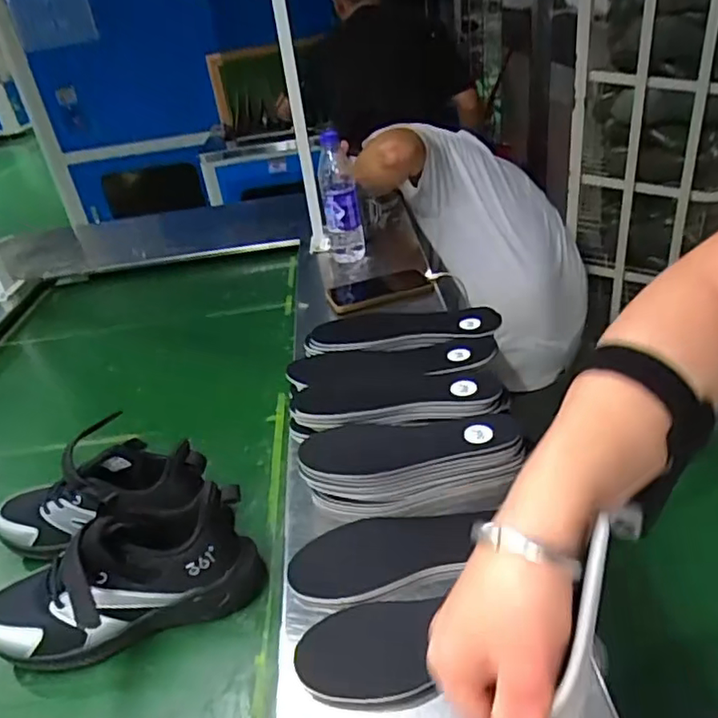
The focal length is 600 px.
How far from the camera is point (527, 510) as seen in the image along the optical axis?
0.273 m

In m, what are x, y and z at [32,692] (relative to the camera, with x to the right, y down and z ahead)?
(-0.273, 0.279, 0.490)

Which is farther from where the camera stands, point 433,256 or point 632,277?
point 632,277

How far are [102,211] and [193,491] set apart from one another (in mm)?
2023

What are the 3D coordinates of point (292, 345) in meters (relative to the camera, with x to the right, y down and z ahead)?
(-0.101, -0.020, 0.900)

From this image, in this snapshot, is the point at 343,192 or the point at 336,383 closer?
the point at 336,383

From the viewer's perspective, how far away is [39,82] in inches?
79.65

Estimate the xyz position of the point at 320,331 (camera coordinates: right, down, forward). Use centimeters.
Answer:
(-5.0, -3.6, 78.4)

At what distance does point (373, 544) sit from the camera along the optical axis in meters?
0.531

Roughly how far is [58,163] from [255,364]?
1698mm

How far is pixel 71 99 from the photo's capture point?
6.717ft

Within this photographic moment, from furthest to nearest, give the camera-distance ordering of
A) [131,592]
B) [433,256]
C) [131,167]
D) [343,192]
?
[131,167], [433,256], [343,192], [131,592]

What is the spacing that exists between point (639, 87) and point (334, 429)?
3.739 ft

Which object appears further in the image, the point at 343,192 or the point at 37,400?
the point at 343,192

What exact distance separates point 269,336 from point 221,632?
486 mm

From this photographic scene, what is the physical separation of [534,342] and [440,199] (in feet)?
1.248

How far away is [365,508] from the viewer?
57.2cm

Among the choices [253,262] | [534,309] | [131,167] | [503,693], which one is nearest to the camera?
[503,693]

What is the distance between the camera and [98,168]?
2.118m

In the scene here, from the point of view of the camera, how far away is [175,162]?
2.116 metres

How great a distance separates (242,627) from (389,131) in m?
0.892

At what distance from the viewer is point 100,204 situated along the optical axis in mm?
2257

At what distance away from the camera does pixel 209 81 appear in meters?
2.064
